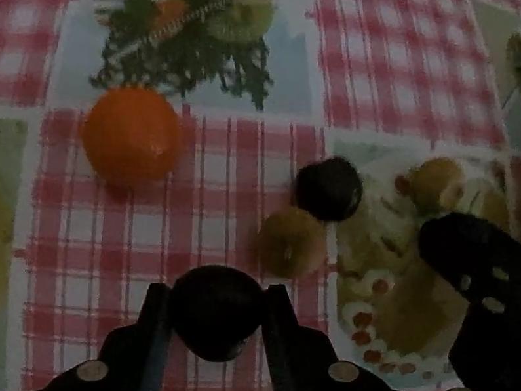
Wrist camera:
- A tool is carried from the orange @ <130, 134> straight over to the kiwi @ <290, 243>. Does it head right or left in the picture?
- Right
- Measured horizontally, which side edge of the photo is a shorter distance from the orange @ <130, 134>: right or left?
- Left
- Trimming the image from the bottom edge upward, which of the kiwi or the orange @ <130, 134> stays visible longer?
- The orange
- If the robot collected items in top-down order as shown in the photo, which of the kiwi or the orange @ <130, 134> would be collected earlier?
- The orange
